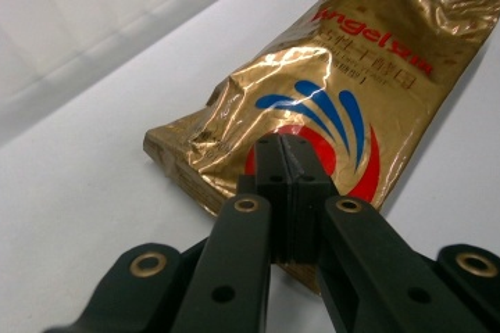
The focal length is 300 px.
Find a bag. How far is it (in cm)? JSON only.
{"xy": [354, 77], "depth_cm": 12.3}
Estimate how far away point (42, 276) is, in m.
0.108
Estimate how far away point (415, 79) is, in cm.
13.0
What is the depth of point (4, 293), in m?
0.105
